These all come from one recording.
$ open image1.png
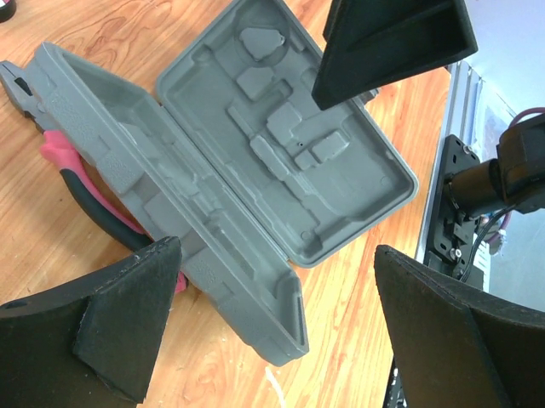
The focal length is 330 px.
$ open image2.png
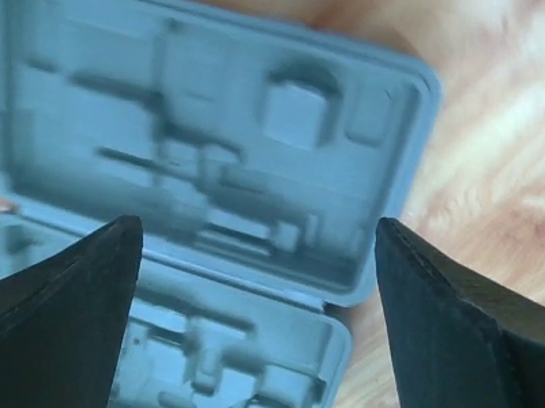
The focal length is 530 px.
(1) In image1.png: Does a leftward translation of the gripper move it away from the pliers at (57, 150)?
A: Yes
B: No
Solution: B: No
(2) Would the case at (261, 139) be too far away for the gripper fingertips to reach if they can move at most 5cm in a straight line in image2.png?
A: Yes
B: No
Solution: A: Yes
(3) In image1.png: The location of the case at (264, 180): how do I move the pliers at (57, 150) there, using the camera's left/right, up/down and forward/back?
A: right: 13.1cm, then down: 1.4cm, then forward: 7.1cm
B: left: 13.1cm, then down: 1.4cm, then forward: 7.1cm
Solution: A: right: 13.1cm, then down: 1.4cm, then forward: 7.1cm
